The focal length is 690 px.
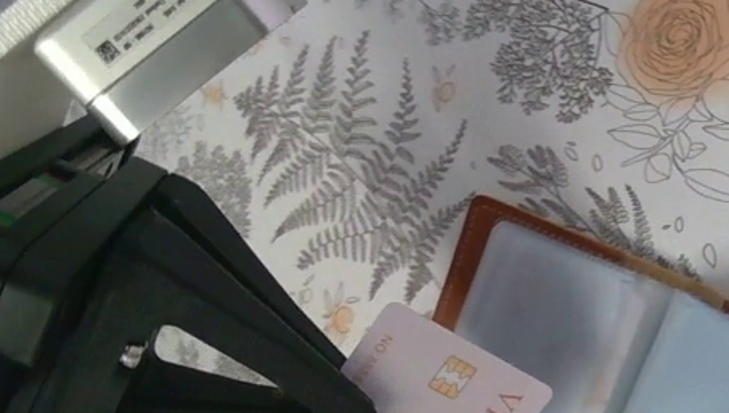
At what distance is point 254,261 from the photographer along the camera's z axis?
18.0 cm

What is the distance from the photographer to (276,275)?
31.6 centimetres

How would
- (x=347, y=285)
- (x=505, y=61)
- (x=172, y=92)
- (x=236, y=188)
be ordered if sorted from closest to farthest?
(x=172, y=92) < (x=505, y=61) < (x=347, y=285) < (x=236, y=188)

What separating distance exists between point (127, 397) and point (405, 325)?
0.227 ft

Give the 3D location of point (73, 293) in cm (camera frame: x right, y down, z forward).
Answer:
(-5.3, 1.6, 13.4)

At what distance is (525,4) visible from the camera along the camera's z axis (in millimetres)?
247

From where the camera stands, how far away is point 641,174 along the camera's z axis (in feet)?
0.677

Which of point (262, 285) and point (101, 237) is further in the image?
point (262, 285)

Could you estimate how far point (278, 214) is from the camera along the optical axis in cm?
32.2

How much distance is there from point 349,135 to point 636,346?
15.5cm

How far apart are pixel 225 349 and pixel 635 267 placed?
0.119m

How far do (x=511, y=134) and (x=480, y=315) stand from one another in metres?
0.066

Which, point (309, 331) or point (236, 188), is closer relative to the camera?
point (309, 331)

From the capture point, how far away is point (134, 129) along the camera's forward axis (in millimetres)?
136

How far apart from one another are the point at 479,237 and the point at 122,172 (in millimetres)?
116

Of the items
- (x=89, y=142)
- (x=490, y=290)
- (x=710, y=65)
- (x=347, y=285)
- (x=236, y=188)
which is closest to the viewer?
(x=89, y=142)

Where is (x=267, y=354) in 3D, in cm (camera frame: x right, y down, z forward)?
(-2.2, 3.4, 16.3)

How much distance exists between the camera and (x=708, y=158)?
19.3 cm

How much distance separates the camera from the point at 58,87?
0.501 ft

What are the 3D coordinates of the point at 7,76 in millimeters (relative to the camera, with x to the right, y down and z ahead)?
(-63, -23, 133)

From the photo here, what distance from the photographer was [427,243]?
0.854 ft
